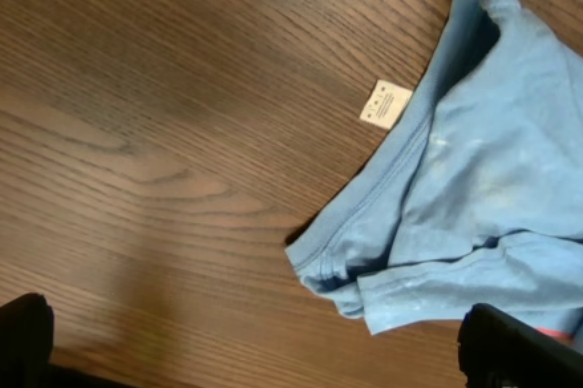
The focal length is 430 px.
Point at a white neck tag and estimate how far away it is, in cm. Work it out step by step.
Position in the image: (387, 104)
Edges: (375, 126), (395, 85)
Size in the image = √((395 − 375)² + (126 − 85)²) = 46 px
Actual size ≈ 2.6 cm
Depth = focal length × actual size ÷ size in the image = 430 × 2.6 ÷ 46 = 24.3 cm
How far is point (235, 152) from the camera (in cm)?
26.6
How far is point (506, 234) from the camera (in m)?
0.29
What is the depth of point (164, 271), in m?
0.30
